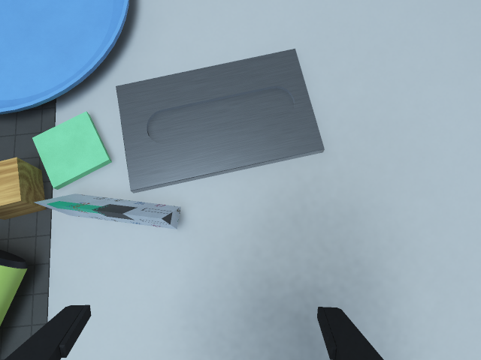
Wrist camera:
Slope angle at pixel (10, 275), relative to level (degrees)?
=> 74
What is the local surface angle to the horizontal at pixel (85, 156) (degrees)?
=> 0
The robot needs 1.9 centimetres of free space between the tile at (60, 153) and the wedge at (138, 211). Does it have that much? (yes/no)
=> No.
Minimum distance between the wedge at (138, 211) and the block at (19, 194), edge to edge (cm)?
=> 2.5
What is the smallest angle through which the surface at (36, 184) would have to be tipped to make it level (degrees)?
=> 90
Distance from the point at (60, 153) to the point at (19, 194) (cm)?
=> 6.4
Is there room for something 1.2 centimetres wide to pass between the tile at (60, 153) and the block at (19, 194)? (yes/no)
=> No.
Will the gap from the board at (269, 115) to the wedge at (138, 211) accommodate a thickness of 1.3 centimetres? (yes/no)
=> No.
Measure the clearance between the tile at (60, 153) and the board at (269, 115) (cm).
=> 1.7
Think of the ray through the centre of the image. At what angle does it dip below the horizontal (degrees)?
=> 75
